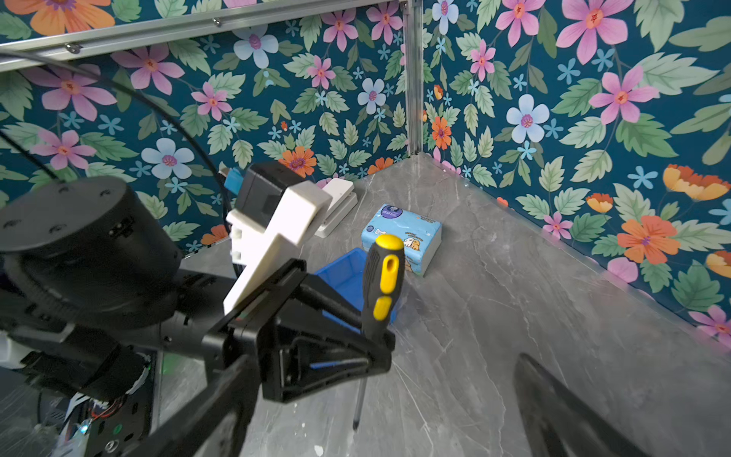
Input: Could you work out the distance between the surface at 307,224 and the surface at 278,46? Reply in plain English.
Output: Roughly 0.572 metres in a straight line.
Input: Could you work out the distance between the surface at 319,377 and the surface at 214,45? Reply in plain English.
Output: Roughly 0.609 metres in a straight line.
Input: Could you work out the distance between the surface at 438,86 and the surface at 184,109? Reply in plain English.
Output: Roughly 0.592 metres in a straight line.
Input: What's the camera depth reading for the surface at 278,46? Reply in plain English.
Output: The depth is 0.557 metres.
